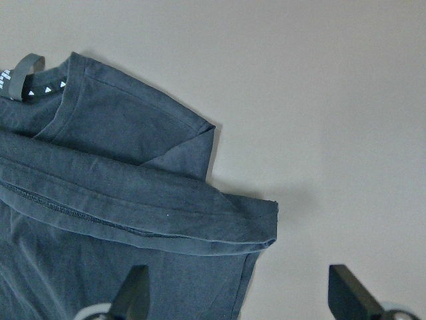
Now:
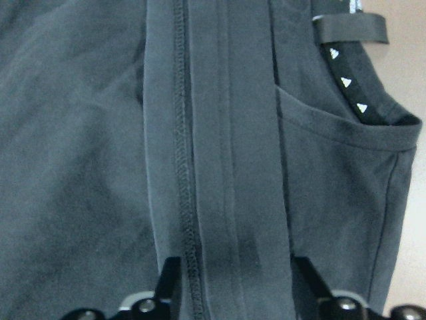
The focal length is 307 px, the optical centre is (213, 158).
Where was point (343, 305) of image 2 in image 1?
on the gripper
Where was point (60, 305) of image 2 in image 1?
out of view
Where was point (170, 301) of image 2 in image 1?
on the gripper
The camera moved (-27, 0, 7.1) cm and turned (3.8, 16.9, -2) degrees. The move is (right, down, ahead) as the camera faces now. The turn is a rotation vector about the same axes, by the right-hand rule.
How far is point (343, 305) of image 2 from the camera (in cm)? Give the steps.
Match in image 1: it moves with the camera, so can't triangulate
Depth by eye ≈ 10.3 cm
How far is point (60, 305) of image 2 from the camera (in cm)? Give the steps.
Match in image 1: out of view, so can't triangulate
Depth by eye ≈ 18.8 cm
